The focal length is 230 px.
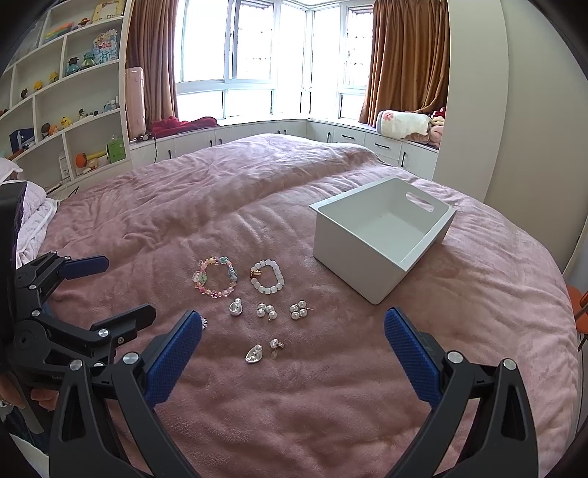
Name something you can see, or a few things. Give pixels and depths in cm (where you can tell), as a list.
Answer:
- colourful bead bracelet [216,277]
- empty white bin [382,235]: 47.4 cm
- white bead bracelet [267,277]
- silver earring [254,354]: 26.8 cm

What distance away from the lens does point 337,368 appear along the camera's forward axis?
9.99 inches

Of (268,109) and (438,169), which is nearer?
(438,169)

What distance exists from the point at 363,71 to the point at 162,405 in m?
3.124

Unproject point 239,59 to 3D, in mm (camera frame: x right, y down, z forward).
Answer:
(-612, -2074, 1840)

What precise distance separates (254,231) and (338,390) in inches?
12.60

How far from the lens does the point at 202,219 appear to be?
46.7cm

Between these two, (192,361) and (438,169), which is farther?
(438,169)

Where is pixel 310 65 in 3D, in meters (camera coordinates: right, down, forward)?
(0.216, -2.420, 2.343)

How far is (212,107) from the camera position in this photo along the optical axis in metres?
1.958

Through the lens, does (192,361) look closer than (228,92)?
Yes

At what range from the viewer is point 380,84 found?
1698 mm

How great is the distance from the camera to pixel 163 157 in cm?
134.5

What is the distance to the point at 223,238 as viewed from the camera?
418 millimetres

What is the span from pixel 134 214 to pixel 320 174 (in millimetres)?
564

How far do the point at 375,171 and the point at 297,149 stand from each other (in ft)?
1.280

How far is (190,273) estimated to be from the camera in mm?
352

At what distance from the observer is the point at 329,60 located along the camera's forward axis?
7.072 ft
